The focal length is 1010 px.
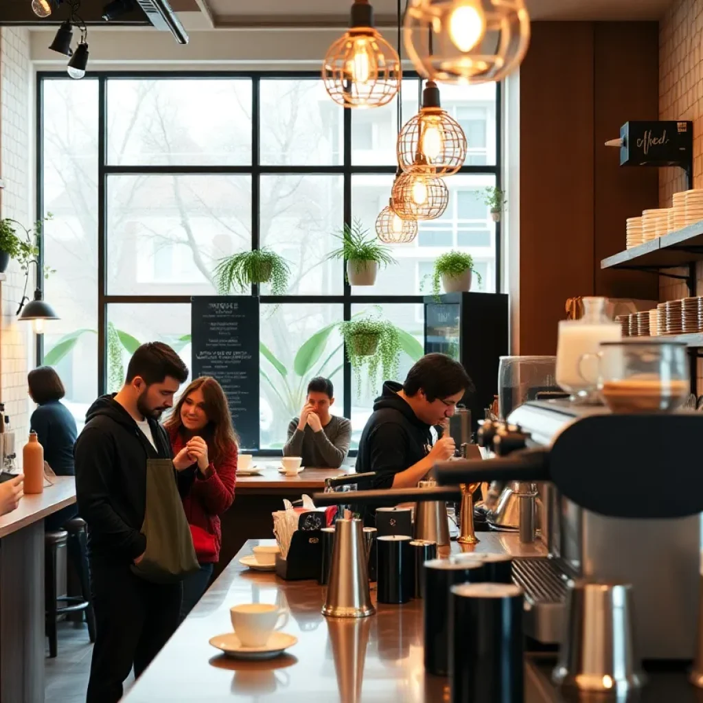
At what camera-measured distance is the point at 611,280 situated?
275 inches

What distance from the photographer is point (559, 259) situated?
7.04 metres

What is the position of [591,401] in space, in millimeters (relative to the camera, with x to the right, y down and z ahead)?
(449, 94, 1898)

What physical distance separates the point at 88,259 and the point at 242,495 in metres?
3.04

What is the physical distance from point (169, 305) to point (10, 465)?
3.63 meters

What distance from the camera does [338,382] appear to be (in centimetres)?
813

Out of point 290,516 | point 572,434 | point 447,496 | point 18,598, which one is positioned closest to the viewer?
point 572,434

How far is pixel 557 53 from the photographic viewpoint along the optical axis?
702cm

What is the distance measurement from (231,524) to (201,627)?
3798mm

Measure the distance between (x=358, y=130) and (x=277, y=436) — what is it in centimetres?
255

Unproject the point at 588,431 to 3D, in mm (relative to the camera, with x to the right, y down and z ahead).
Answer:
(362, 123, 1554)

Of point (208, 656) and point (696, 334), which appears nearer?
point (208, 656)

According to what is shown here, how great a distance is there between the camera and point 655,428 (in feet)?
5.17

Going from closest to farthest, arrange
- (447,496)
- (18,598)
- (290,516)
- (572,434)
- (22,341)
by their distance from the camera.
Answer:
(572,434)
(447,496)
(290,516)
(18,598)
(22,341)

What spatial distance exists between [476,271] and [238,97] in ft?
7.79

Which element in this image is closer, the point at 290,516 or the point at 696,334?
the point at 290,516

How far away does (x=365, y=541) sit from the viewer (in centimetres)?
274

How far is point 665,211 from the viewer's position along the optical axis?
524cm

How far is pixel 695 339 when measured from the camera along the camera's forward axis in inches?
179

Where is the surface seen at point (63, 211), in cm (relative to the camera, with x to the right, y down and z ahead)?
(-231, -112, 815)

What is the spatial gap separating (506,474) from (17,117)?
7.10 meters

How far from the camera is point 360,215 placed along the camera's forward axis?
8.17m

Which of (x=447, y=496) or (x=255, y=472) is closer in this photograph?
(x=447, y=496)
